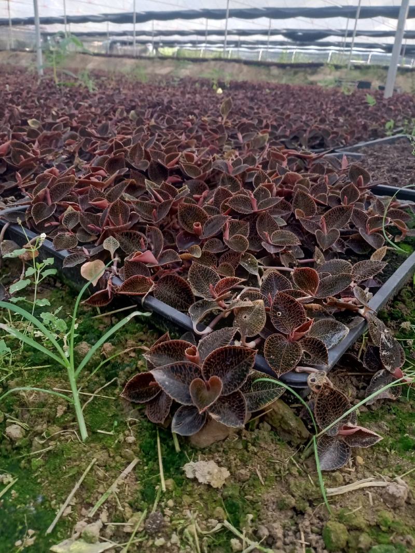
Query: Report the longest visible dimension of the clod of dirt at x=207, y=472. Give it in mm. Leave out the unit.
Result: 37
Query: Estimate the actual length of the grass blade at x=75, y=311. Give it in mm. Leave out the unit.
Result: 99
Query: Could you estimate how far the clod of dirt at x=207, y=472 is from the camera in mm? Leave out the unit.
Result: 514
